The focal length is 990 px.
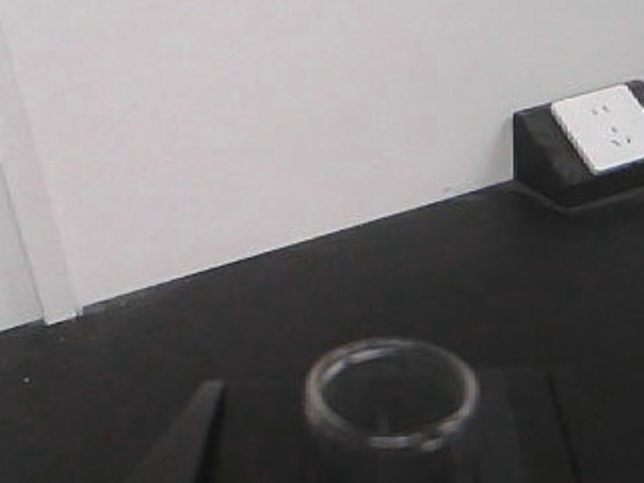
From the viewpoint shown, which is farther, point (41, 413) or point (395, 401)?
point (41, 413)

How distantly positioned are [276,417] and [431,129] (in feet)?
2.602

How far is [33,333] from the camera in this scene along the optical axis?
78.6cm

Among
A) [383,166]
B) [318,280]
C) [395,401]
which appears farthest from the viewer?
[383,166]

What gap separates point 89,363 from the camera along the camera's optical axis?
0.739 m

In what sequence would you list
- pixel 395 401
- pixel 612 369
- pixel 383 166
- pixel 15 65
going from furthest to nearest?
pixel 383 166, pixel 15 65, pixel 612 369, pixel 395 401

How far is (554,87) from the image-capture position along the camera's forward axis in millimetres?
919

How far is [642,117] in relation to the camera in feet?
2.975

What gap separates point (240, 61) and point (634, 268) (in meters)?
0.351

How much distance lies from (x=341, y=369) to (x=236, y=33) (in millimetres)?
706

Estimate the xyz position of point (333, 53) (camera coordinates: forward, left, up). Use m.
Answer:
(0.822, -0.010, 0.157)

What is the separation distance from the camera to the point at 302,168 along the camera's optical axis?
2.793 ft

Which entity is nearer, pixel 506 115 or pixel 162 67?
pixel 162 67

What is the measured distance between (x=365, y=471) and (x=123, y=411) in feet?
1.995

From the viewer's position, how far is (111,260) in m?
0.815

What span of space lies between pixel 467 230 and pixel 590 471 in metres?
0.767

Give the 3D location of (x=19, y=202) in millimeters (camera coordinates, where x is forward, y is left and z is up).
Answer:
(765, 227, 30)

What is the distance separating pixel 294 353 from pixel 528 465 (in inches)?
24.62

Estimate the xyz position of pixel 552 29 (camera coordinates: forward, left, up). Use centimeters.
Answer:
(89.4, -21.2, 19.5)

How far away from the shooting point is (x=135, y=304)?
2.649 feet

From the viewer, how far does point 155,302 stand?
80.6 cm

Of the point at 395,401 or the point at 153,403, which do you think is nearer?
the point at 395,401

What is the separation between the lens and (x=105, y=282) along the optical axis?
0.819 meters
